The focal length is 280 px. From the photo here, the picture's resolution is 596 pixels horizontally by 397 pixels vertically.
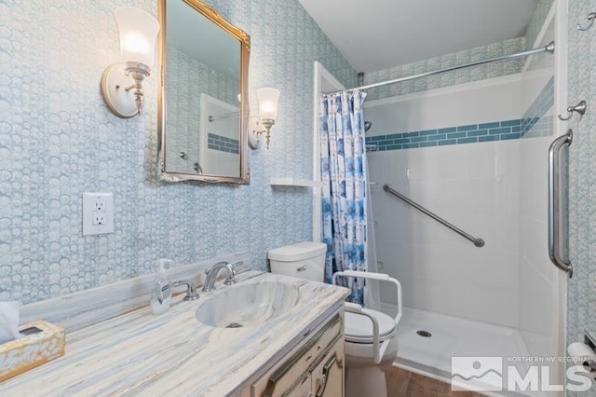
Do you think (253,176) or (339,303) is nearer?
(339,303)

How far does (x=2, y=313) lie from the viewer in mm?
597

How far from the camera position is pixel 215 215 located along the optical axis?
1241 mm

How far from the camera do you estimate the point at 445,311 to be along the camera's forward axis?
8.46ft

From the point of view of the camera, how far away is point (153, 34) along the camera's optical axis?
2.85ft

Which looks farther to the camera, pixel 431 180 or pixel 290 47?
pixel 431 180

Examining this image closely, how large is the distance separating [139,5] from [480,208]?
270 cm

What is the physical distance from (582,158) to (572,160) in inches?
4.6

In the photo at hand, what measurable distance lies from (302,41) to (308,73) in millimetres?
199

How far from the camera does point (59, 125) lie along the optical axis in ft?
2.50

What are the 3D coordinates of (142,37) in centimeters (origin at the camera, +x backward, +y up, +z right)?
(-84, 48, -46)

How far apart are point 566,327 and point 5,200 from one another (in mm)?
2115

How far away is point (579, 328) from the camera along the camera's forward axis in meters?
1.14

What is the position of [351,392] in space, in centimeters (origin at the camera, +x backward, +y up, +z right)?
(-147, -102, 28)

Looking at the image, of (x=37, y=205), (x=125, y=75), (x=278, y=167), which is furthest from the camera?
(x=278, y=167)

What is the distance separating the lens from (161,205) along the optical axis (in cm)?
102

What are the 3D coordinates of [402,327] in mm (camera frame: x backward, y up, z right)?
(-2416, -1111, 902)

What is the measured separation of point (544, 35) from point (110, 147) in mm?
2274

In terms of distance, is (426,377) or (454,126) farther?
(454,126)

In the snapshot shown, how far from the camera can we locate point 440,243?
2588mm

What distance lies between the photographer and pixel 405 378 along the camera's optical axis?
70.4 inches

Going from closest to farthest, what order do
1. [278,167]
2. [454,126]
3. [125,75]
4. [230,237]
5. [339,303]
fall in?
[125,75] → [339,303] → [230,237] → [278,167] → [454,126]

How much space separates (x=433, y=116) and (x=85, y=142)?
8.72ft
